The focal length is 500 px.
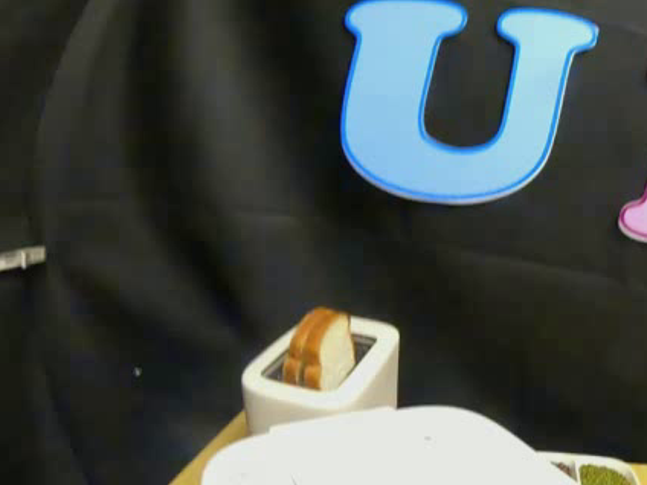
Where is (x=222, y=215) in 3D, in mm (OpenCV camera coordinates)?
(-149, -45, 692)

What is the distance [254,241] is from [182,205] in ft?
0.443

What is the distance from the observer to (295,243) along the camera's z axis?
66.6 cm

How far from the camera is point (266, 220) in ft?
2.211

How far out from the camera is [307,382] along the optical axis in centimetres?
45.5

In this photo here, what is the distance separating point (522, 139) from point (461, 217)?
0.440 ft

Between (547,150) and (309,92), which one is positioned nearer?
(547,150)

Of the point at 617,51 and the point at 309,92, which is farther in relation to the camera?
the point at 309,92

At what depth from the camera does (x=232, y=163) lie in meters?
0.676

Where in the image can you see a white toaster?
(351,397)

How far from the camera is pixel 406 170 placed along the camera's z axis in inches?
23.81

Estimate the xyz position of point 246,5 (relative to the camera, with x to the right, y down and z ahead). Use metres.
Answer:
(-0.160, -0.384, 0.644)

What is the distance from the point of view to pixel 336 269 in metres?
0.653

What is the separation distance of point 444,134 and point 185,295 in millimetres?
451

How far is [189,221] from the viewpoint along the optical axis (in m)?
0.709

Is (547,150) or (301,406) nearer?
(301,406)

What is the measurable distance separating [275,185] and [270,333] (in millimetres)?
230

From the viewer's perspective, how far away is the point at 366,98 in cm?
60.7
